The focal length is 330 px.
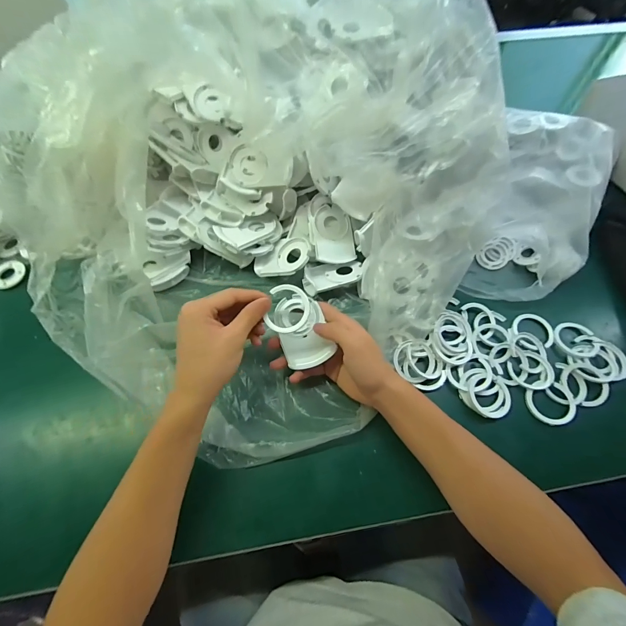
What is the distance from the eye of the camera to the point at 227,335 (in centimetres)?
31.3

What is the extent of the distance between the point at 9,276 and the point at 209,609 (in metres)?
0.535

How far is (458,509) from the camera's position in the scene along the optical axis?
1.036 feet

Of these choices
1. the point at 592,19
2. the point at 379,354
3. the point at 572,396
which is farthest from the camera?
the point at 592,19

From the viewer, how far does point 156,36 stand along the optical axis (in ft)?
1.432

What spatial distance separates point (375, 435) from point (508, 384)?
177mm

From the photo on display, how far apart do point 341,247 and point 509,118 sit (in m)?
0.353

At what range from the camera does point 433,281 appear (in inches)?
17.22

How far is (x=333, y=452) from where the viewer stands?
36.1cm

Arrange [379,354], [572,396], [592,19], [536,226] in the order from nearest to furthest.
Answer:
[379,354], [572,396], [536,226], [592,19]

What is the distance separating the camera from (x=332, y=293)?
1.482 ft

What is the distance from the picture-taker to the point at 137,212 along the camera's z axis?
379 mm

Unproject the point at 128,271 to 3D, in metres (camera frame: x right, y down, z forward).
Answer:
(-0.214, -0.048, 0.376)

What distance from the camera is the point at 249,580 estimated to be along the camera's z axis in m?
0.468

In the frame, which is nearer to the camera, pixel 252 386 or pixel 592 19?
pixel 252 386

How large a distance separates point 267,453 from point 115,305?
0.245 m

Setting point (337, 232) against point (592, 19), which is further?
point (592, 19)

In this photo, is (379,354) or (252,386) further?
(252,386)

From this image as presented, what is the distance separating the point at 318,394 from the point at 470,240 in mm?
272

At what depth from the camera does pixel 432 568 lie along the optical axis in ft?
1.501

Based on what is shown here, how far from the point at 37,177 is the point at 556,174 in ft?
2.274

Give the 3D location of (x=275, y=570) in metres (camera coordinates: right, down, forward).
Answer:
(-0.056, 0.385, 0.486)

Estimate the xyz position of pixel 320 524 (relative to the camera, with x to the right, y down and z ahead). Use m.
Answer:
(0.008, 0.222, 0.342)
